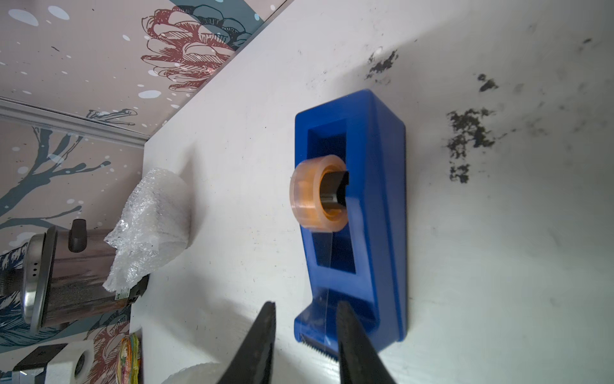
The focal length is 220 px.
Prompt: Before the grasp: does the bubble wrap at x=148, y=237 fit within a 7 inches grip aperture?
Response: Yes

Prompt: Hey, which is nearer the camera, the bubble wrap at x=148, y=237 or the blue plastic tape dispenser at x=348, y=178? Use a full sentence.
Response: Between the bubble wrap at x=148, y=237 and the blue plastic tape dispenser at x=348, y=178, the lens is nearest to the blue plastic tape dispenser.

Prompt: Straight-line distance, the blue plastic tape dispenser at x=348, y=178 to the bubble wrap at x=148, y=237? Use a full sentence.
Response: Measured in 3D, the distance from the blue plastic tape dispenser at x=348, y=178 to the bubble wrap at x=148, y=237 is 13.2 inches.

